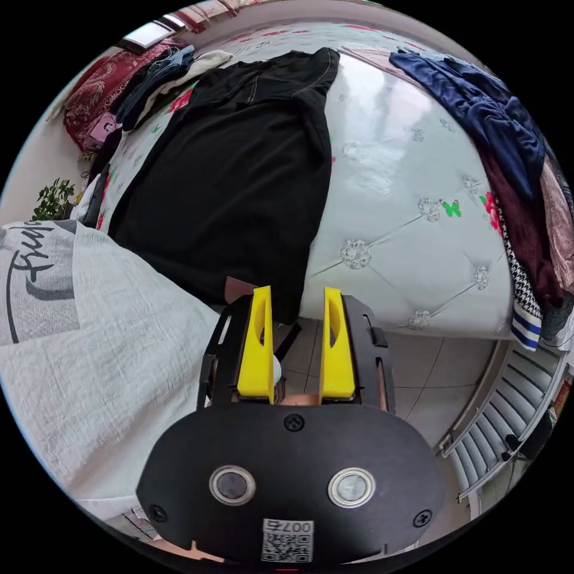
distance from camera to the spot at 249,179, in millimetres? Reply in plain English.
The range from the camera to the spot at 249,179 is 214 mm.
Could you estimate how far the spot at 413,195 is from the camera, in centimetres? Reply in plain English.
The spot at 413,195 sits 16.6 cm from the camera.
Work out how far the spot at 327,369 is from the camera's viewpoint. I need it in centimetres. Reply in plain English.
The z-distance from the camera to the spot at 327,369 is 6.6 cm.
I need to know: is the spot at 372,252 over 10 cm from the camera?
Yes
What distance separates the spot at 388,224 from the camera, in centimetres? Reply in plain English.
The spot at 388,224 is at a depth of 17.9 cm.
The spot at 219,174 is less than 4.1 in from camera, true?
No
